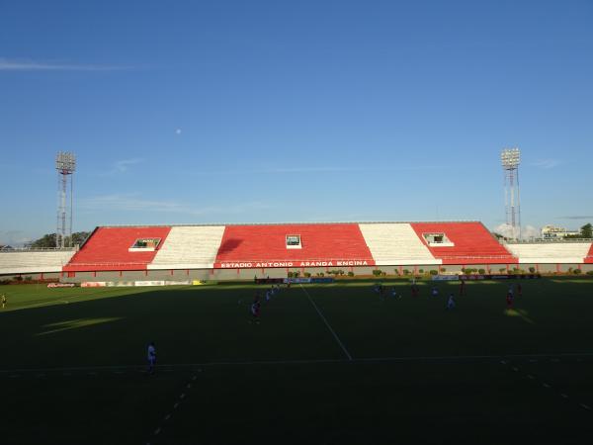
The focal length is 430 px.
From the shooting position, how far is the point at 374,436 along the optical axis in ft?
41.3

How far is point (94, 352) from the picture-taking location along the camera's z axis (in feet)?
75.9

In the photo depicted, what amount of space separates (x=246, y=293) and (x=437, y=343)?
31423 millimetres

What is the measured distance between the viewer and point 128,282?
66375 mm

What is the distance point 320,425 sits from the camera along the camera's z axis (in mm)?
13336

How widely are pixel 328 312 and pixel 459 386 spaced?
62.5 ft

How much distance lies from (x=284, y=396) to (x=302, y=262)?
60806mm

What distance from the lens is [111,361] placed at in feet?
69.9

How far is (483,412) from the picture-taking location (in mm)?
14133

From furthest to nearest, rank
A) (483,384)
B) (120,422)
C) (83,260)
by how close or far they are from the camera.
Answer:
1. (83,260)
2. (483,384)
3. (120,422)

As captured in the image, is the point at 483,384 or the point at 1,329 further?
the point at 1,329

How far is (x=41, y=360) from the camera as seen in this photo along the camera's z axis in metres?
21.7

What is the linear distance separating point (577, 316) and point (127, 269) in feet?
217

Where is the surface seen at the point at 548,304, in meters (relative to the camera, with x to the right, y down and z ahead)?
(22.63, 7.34, 38.69)

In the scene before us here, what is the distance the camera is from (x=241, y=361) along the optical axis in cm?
2088

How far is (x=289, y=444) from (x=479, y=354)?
43.2ft

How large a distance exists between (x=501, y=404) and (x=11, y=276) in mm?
83398

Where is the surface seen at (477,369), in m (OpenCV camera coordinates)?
(8.03, 6.50, 19.03)

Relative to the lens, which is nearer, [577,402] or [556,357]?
[577,402]

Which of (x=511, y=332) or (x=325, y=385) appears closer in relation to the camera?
(x=325, y=385)

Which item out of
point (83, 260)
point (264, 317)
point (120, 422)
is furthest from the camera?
point (83, 260)

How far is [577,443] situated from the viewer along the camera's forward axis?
1197 cm

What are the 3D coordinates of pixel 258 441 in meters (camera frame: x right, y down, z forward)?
(-1.10, 6.31, 12.39)
